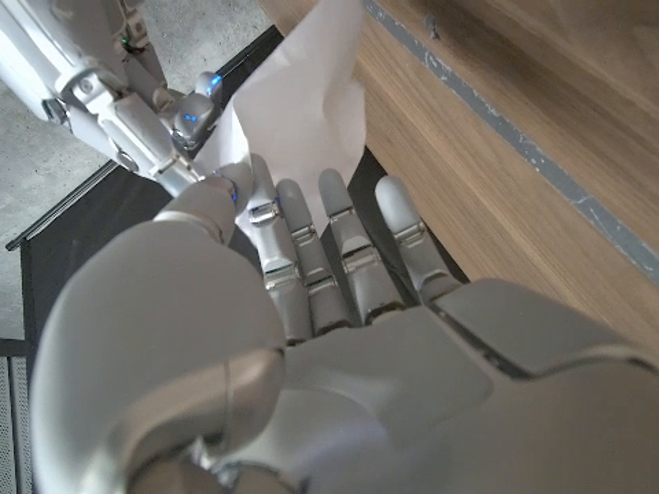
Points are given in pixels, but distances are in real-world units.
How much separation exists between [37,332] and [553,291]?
0.969 meters

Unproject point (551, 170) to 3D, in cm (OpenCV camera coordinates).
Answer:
(16.9, -5.4, 26.2)

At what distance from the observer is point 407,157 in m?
0.470

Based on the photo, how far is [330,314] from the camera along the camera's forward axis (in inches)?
4.76

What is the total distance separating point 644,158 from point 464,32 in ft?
0.481

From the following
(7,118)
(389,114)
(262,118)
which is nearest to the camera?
(262,118)

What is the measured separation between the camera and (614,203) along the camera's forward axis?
231mm

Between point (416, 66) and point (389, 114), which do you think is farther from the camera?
point (389, 114)

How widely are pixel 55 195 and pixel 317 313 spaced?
1.103 metres

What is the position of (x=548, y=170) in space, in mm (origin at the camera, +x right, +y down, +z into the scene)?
(168, -54, 264)

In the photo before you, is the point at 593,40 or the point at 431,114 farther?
the point at 431,114

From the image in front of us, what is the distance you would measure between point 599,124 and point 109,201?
0.902 metres

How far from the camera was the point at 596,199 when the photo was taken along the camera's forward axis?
24.1 centimetres

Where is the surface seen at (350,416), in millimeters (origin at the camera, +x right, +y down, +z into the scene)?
(3, 28, 55)

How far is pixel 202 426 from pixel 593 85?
260 millimetres

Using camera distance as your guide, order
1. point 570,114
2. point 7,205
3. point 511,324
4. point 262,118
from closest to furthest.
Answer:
1. point 511,324
2. point 262,118
3. point 570,114
4. point 7,205

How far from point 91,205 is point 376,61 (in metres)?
0.778

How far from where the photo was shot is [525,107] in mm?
252

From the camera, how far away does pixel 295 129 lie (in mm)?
160

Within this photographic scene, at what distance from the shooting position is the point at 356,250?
14.0 centimetres

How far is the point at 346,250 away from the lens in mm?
142

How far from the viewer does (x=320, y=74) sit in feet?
0.525

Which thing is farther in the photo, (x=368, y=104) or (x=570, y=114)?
(x=368, y=104)
